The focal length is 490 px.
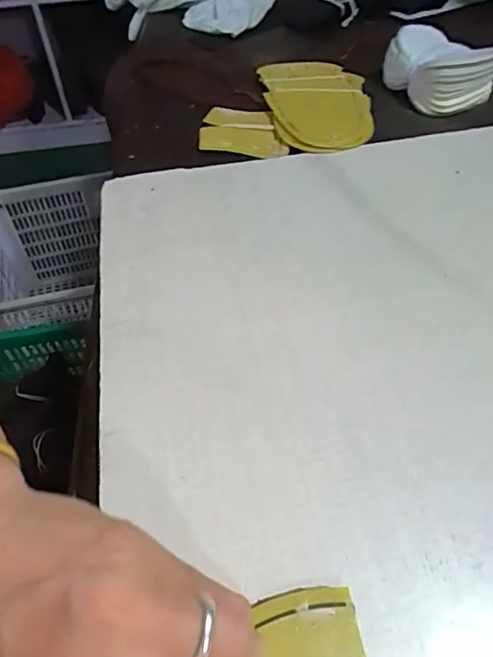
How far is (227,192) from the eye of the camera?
42.5cm

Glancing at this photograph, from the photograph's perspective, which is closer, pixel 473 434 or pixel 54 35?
pixel 473 434

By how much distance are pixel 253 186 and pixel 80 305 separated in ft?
2.336

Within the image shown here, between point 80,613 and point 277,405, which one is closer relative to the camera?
point 80,613

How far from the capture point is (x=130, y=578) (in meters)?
0.154

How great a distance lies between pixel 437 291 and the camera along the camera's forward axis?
1.107 feet

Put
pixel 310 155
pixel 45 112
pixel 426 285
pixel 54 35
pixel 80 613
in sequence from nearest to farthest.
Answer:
pixel 80 613, pixel 426 285, pixel 310 155, pixel 54 35, pixel 45 112

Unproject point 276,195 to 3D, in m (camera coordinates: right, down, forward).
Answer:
(0.025, -0.113, 0.425)

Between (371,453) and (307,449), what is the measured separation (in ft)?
0.109

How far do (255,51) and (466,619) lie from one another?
0.679m

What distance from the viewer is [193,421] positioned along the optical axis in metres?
0.277

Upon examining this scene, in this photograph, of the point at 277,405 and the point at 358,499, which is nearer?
the point at 358,499

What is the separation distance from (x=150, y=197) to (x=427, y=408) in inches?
10.95

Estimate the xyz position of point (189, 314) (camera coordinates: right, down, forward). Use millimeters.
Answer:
(-39, -9, 335)

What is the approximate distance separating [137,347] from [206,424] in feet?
0.240

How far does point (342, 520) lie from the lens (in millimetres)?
234

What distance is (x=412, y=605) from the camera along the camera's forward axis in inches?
8.30

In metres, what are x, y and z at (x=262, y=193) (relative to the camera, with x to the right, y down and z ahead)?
(0.013, -0.116, 0.428)

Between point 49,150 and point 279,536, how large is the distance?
2.118 meters

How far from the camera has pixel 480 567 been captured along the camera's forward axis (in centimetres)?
22.1

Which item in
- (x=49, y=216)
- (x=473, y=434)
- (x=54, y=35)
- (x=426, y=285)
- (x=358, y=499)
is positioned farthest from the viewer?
(x=54, y=35)

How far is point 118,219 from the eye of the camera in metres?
0.394

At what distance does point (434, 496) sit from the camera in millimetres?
241
